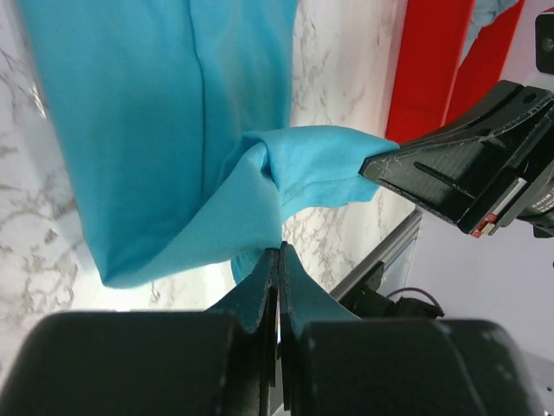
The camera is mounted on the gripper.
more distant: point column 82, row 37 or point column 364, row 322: point column 82, row 37
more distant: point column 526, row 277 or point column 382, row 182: point column 526, row 277
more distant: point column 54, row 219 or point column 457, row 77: point column 457, row 77
